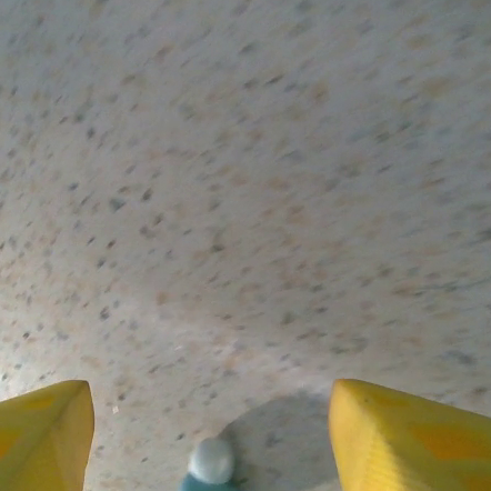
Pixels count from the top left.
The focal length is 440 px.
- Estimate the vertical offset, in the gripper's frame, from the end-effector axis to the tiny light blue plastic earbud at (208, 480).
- The up/down offset of the tiny light blue plastic earbud at (208, 480) from the tool axis, in gripper coordinates, is 0.042 meters down.
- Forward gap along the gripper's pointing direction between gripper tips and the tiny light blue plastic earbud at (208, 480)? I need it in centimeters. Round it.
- The approach-axis offset between the TCP and the tiny light blue plastic earbud at (208, 480) is 1 centimeter.
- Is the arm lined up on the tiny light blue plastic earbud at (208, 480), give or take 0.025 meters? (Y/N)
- N.
